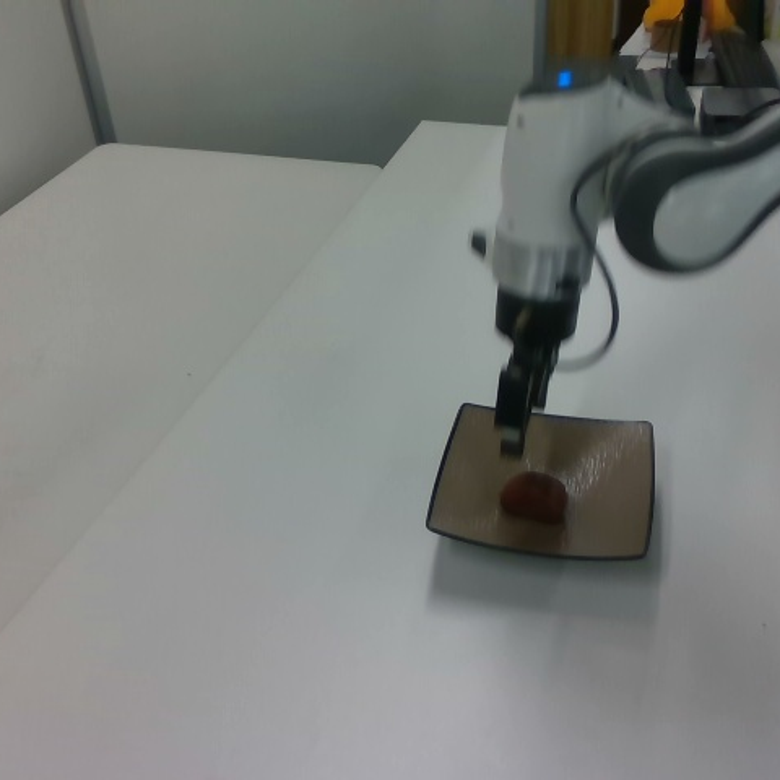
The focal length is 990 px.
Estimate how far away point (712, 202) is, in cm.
71.8
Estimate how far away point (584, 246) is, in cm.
83.8
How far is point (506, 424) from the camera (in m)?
0.90
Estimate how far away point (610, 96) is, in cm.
78.5
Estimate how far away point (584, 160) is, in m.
0.79
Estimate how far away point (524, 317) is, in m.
0.88
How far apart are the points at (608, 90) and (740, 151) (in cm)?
12.2
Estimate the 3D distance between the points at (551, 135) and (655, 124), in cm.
8.6
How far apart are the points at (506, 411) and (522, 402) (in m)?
0.04
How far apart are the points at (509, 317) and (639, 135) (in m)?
0.19
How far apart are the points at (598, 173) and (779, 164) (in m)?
0.14
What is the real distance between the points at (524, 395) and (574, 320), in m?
0.08
